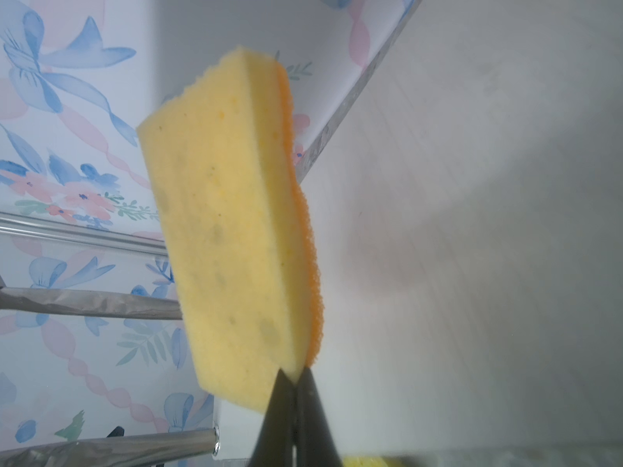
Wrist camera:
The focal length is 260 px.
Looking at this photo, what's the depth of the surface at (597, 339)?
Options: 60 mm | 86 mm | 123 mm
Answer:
123 mm
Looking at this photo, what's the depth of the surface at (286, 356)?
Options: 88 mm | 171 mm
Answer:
88 mm
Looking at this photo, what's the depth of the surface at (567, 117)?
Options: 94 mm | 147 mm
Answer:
147 mm
